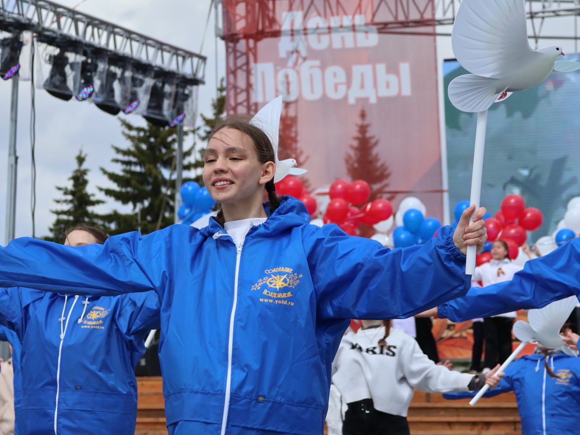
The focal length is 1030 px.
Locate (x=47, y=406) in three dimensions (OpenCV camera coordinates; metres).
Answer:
(-1.07, 0.84, 4.51)

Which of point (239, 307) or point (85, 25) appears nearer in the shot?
point (239, 307)

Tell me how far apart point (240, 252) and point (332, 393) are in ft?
13.3

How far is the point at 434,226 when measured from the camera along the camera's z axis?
12669mm

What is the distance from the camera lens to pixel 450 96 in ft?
9.73

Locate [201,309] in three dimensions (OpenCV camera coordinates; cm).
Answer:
(-24, 25, 283)

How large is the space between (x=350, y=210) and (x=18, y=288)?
8.69m

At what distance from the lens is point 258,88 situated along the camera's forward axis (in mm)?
16243

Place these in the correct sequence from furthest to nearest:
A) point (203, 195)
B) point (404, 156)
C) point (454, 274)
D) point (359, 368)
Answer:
point (404, 156) → point (203, 195) → point (359, 368) → point (454, 274)

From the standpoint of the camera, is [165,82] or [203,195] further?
[165,82]

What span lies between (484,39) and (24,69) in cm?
1124

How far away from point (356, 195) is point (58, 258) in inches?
416

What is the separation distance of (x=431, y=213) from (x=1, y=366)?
28.4ft

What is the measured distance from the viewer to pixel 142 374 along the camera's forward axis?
1370cm

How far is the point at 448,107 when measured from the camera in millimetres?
16212

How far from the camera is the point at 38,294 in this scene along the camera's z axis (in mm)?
4667

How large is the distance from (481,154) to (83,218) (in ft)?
102

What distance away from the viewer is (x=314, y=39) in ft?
53.6

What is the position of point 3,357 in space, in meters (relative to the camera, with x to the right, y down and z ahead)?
(-3.34, 1.63, 11.88)

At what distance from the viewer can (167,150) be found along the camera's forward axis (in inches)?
1377

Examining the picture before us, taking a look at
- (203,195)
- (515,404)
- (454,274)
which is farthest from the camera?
(203,195)

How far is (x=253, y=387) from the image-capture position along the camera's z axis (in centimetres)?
271

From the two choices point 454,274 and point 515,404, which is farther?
point 515,404
